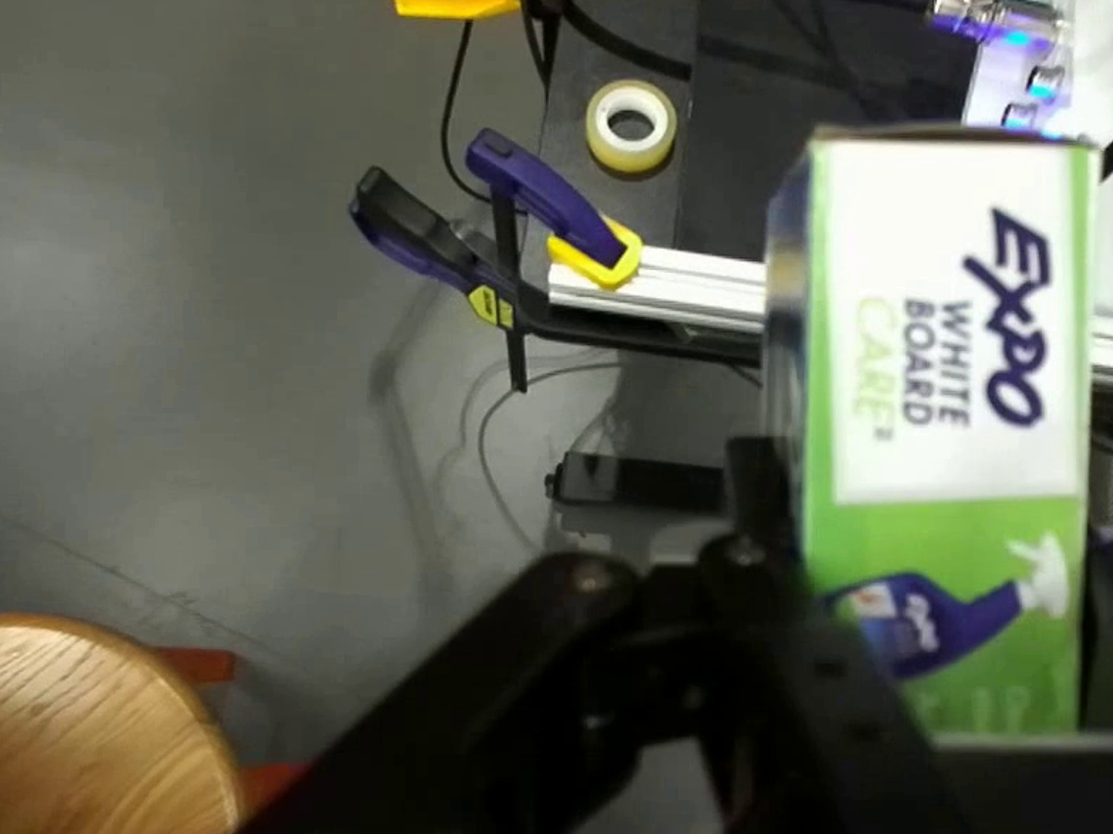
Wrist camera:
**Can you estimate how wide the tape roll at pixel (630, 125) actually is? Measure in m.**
0.047 meters

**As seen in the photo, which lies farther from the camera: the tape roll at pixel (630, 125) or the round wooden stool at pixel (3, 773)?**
the round wooden stool

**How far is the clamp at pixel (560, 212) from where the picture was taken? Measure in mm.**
444 millimeters

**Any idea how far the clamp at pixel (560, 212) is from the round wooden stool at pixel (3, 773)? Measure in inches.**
21.1 inches

